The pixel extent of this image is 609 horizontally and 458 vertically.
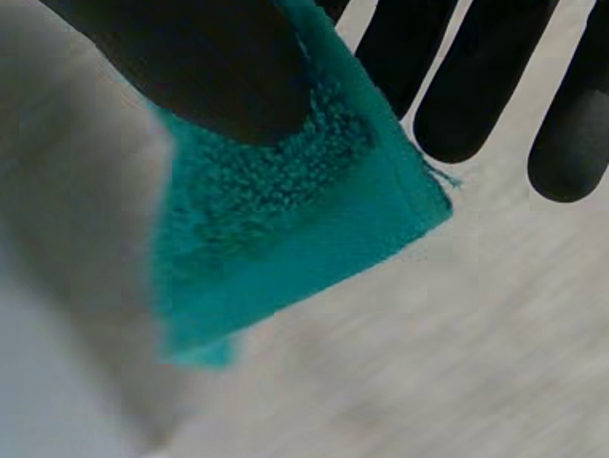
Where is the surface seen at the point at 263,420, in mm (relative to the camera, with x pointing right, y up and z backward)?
(-31, -153, -525)

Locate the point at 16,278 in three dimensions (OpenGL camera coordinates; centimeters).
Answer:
(-22.5, -3.8, -52.4)

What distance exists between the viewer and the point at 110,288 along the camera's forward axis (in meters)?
0.556

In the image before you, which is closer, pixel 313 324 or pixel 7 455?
pixel 7 455

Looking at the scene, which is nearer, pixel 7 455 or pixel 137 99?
pixel 7 455

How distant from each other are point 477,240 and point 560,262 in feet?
0.219

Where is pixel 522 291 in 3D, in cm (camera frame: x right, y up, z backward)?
(17.2, -4.9, -48.6)

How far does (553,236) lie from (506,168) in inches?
2.60

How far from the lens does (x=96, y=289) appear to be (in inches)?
21.98

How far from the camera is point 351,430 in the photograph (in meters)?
0.511

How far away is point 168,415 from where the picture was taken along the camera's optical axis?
540 mm

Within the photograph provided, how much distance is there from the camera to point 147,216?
1.816 ft

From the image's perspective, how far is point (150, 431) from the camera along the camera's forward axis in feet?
1.751

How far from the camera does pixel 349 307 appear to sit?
51.5cm

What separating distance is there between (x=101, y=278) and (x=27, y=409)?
0.145 metres

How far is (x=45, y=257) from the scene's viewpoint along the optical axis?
0.565 meters

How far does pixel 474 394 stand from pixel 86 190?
368mm

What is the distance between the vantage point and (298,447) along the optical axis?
20.40 inches

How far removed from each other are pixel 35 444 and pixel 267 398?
0.173 meters

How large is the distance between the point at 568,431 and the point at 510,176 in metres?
0.202
